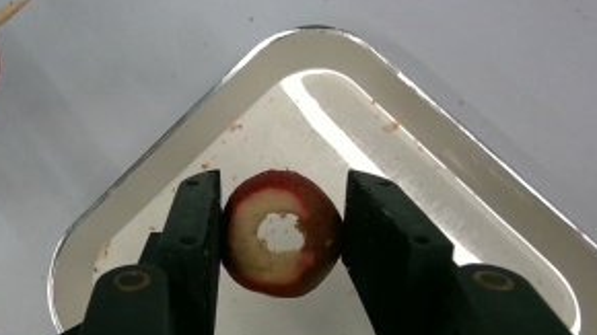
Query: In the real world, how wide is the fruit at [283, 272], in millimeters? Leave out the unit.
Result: 22
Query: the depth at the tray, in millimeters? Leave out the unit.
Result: 169
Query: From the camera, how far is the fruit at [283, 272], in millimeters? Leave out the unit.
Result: 82
